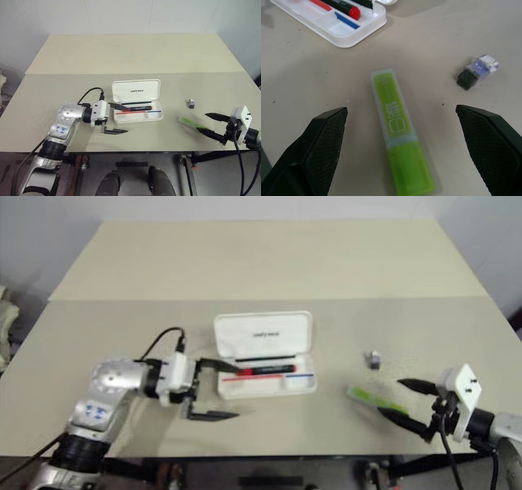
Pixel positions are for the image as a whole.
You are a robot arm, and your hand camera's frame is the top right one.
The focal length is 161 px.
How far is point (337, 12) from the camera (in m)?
0.224
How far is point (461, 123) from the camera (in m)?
0.096
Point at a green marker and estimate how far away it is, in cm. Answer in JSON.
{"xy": [399, 130], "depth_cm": 12.8}
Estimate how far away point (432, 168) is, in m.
0.120
